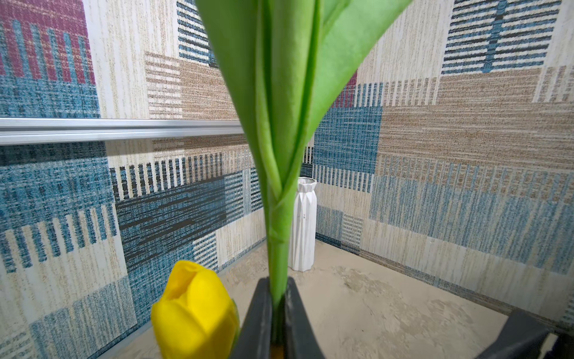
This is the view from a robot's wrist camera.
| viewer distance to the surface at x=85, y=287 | 35.7 cm. |
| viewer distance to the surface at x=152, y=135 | 35.0 cm. |
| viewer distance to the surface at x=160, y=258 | 45.6 cm. |
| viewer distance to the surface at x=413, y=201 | 57.9 cm. |
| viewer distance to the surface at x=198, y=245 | 53.3 cm. |
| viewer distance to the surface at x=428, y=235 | 57.3 cm. |
